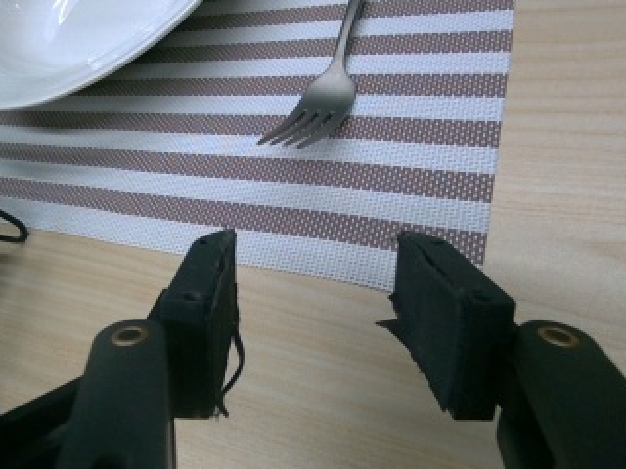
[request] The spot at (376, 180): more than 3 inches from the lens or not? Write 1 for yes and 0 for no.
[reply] 1
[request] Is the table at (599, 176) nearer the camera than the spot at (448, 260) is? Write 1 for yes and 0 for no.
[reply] 0
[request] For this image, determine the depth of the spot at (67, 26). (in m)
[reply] 0.254 meters
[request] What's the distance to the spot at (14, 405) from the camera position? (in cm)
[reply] 16.2 centimeters
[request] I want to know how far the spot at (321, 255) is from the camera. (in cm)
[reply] 15.8 centimeters
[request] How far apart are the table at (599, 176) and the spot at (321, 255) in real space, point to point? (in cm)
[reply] 9.5 centimeters
